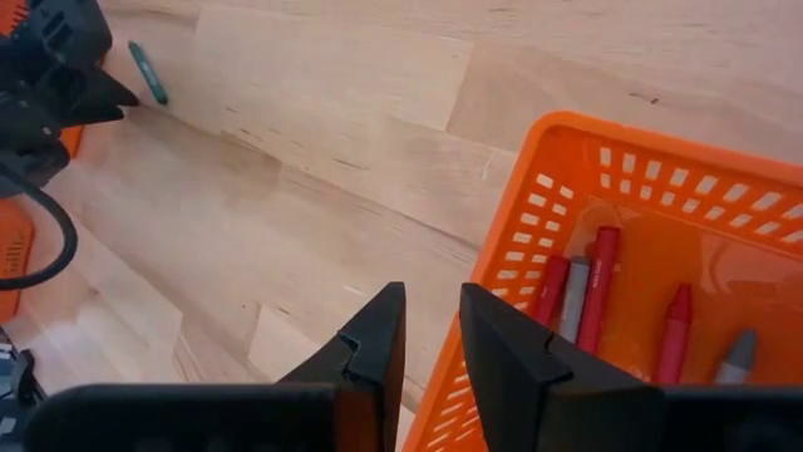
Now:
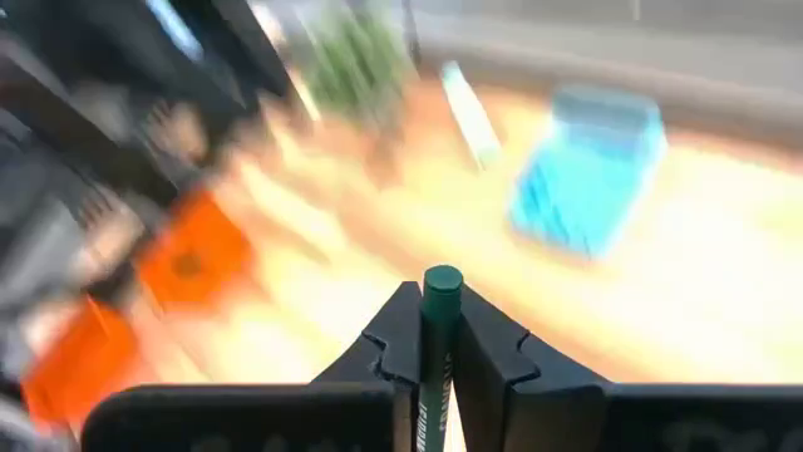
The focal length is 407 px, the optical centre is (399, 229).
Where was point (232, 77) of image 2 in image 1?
moved
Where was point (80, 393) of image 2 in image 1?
out of view
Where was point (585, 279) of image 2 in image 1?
out of view
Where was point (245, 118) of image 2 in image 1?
moved
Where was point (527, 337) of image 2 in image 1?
on the gripper
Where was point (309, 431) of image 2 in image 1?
on the gripper
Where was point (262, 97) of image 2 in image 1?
moved
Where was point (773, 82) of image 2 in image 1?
out of view
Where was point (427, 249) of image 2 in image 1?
out of view
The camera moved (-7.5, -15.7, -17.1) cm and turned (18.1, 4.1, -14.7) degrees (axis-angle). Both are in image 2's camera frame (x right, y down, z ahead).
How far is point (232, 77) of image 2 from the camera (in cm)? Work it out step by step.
Same point in image 1: it moved, so can't triangulate
Estimated depth ≈ 14.8 cm
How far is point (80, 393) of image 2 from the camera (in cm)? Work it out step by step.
Same point in image 1: out of view, so can't triangulate
Estimated depth ≈ 55.8 cm
